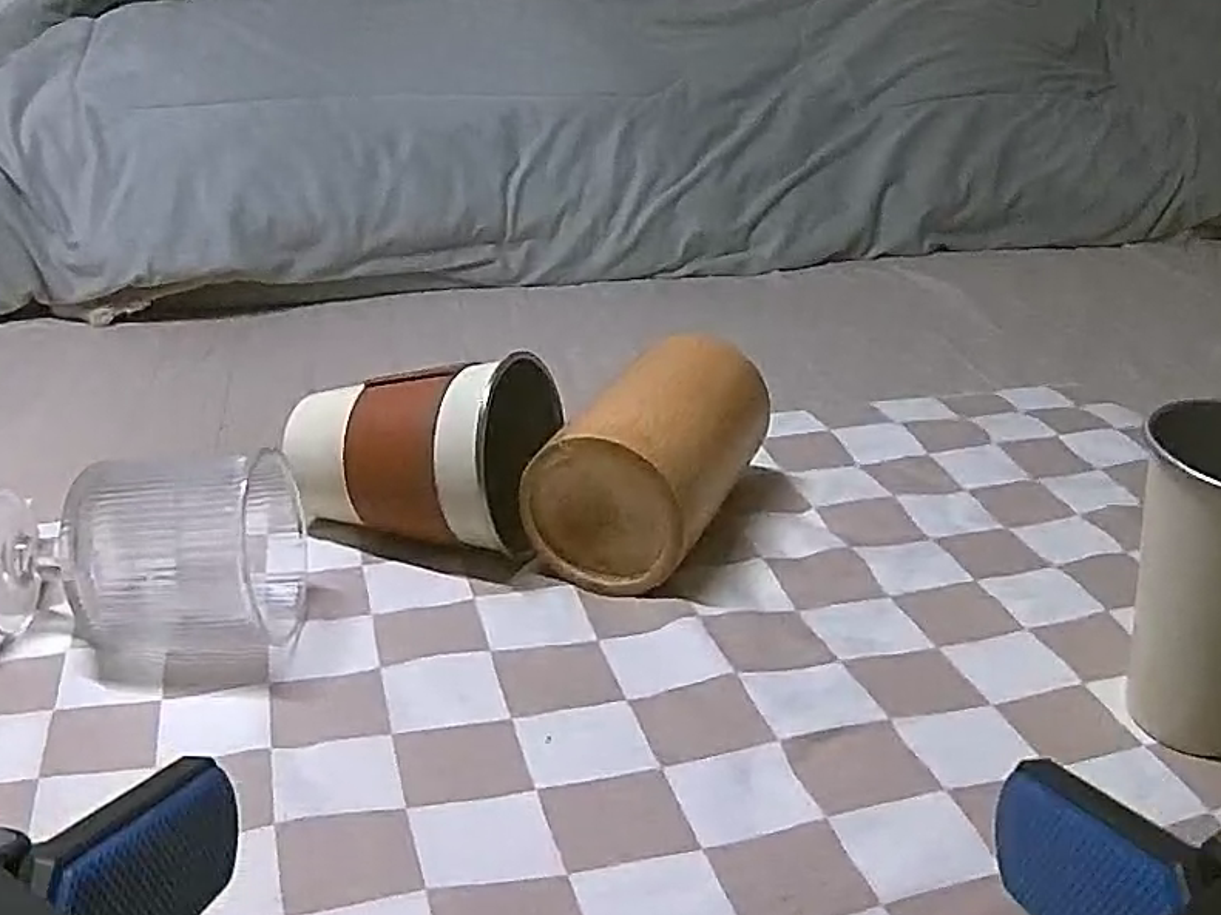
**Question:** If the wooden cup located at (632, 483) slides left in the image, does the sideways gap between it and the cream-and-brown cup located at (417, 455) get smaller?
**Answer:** yes

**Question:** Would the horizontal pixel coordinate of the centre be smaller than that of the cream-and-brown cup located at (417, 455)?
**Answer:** no

